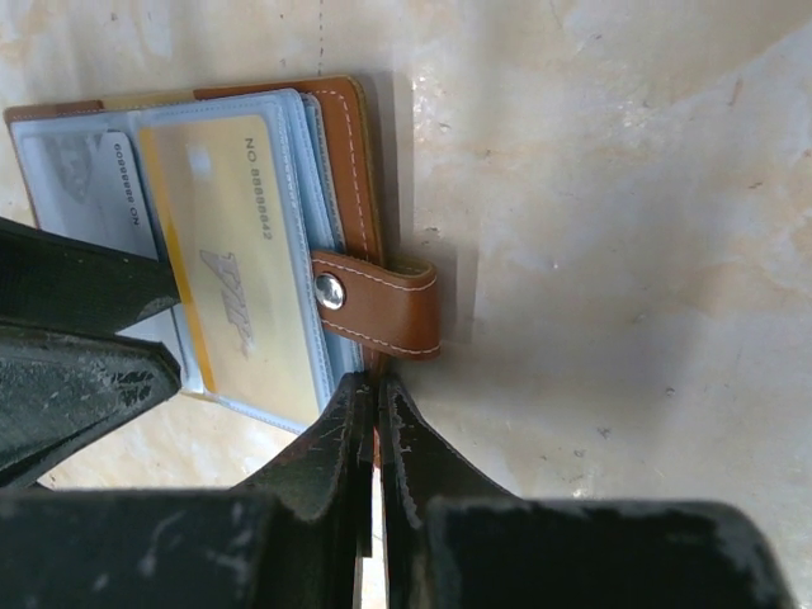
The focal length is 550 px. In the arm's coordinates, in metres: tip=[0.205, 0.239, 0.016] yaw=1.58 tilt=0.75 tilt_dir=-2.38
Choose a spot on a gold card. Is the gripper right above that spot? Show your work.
Gold card: at (209, 159)
Spot straight below the gripper: (386, 377)
Error right in the image ≈ -0.041 m
Error up in the image ≈ 0.058 m
Image right, in the arm's axes = (cos(yaw), sin(yaw)) = (cos(1.58), sin(1.58)) = (-0.009, 1.000)
Image up, in the arm's axes = (-sin(yaw), cos(yaw)) = (-1.000, -0.009)
Move = error right × image right + error up × image up = -0.041 × (-0.009, 1.000) + 0.058 × (-1.000, -0.009) = (-0.058, -0.042) m
New position = tip + move = (0.205, 0.239) + (-0.058, -0.042) = (0.147, 0.197) m
Distance to move = √((-0.058)² + (-0.042)²) = 0.072 m
Lined up (within 0.02 m)? 0.072 ≥ 0.02, so no
